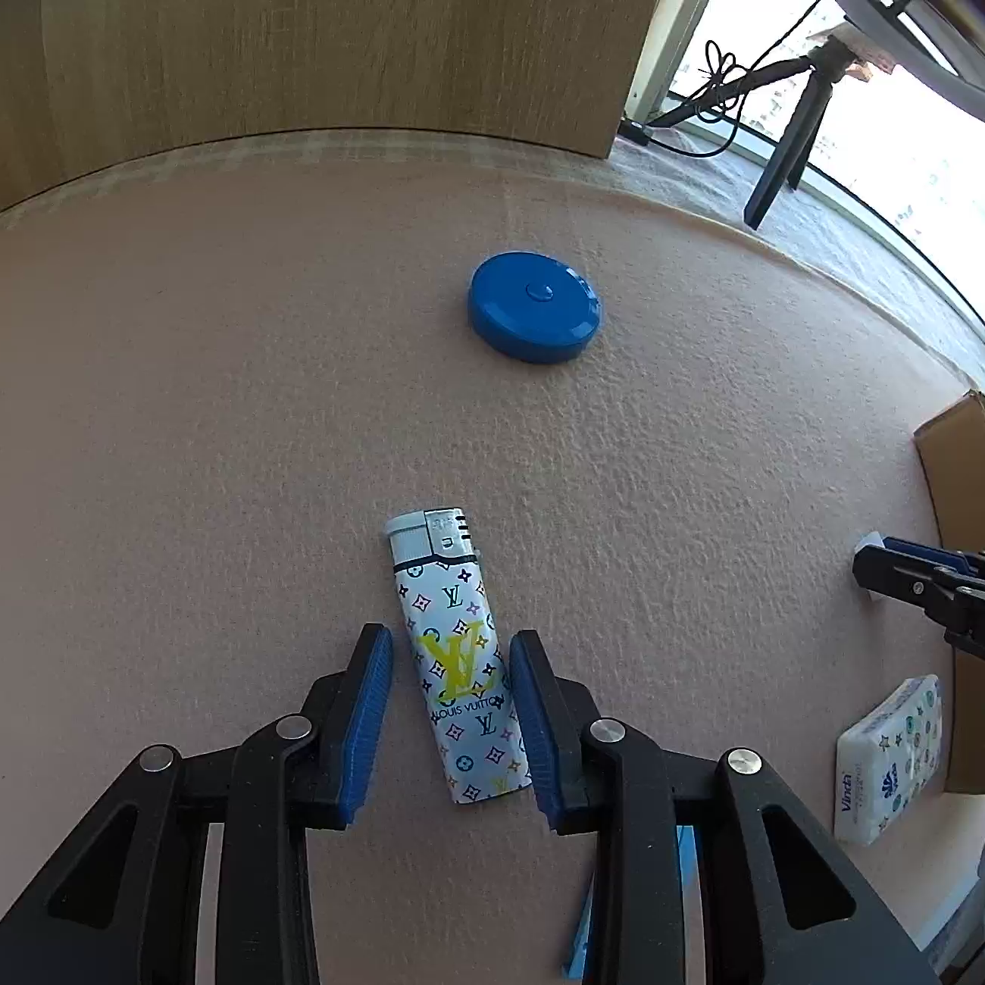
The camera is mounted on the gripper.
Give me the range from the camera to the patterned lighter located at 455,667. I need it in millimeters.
117 mm.
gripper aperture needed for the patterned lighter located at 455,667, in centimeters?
2.2 cm.
